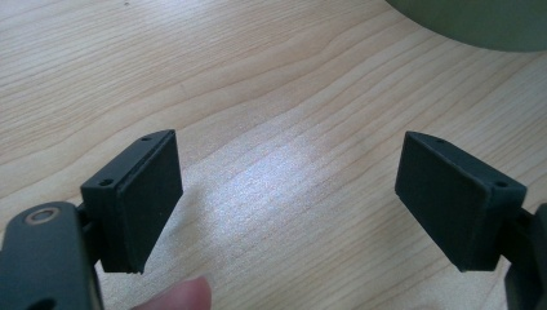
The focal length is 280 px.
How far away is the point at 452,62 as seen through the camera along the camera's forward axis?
0.157 meters

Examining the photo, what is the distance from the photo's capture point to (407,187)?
98 millimetres

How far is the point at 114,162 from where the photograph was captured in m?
0.075

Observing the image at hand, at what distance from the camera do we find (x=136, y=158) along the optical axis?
0.077 metres

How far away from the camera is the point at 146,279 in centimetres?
10.2

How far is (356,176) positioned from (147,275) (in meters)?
0.093

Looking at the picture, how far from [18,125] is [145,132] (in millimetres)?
56

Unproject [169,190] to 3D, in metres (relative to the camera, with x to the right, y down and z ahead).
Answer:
(-0.034, 0.012, 0.092)

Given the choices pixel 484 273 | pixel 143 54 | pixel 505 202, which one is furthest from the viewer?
pixel 143 54

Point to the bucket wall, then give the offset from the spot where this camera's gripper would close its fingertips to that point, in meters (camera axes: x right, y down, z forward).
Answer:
[477, 22], offset (0.106, -0.067, 0.042)

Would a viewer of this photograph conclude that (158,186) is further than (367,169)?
No

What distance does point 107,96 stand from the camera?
0.134 metres

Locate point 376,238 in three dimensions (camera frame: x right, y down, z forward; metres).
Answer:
(0.042, 0.034, 0.113)

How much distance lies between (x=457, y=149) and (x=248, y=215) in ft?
0.253

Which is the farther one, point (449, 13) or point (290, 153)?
point (449, 13)

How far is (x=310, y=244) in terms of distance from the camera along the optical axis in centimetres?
11.1

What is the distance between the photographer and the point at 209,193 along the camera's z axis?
0.117m

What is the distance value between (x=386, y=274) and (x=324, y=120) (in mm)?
71
